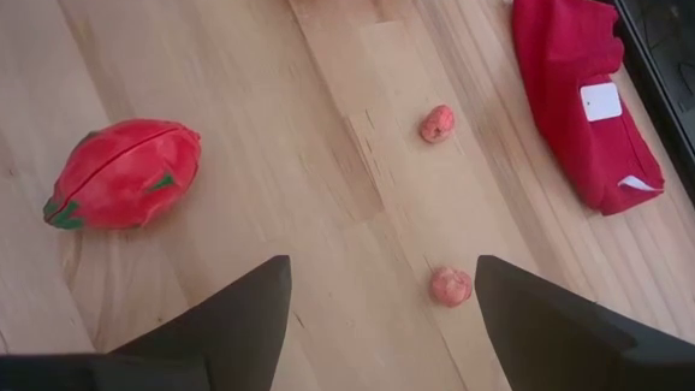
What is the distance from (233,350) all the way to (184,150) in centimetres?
15.1

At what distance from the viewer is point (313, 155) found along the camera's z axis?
0.864 ft

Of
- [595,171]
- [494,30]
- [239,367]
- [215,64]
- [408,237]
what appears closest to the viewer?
[239,367]

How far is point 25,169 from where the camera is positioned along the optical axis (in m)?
0.196

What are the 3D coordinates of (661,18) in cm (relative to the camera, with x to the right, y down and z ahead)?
(37.5, -21.1, 45.8)

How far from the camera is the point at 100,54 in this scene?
223 mm

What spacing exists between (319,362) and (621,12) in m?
0.503

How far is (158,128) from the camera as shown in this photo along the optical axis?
0.188m

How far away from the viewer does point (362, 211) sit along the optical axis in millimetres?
269

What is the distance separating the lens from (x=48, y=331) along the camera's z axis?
0.184 meters

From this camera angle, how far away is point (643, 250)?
1.288 feet

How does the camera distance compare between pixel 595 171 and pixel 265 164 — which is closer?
pixel 265 164

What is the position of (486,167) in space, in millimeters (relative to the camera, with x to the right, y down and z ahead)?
(117, -23, 327)

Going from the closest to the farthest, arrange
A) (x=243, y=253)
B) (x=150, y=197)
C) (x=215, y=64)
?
(x=150, y=197)
(x=243, y=253)
(x=215, y=64)

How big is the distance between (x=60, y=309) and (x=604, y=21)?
0.486m

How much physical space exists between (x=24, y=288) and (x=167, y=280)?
0.204ft

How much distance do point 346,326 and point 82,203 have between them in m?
0.159

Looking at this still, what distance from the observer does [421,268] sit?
27.7cm

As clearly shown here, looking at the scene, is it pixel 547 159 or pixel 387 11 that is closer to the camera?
pixel 387 11

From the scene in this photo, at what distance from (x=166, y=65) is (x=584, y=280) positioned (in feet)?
1.234

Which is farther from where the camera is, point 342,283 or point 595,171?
point 595,171

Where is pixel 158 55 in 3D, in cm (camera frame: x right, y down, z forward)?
(-11.4, -8.4, 23.6)

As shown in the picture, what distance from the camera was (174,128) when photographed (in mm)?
194
